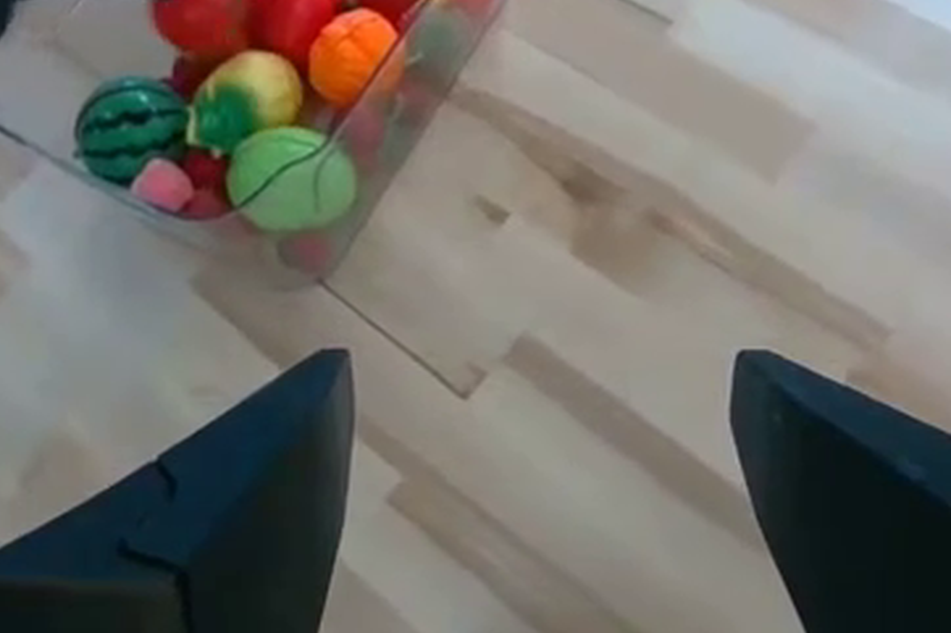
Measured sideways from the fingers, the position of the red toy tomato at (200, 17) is 159 millimeters left.
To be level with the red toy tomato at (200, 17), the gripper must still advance 359 millimeters.
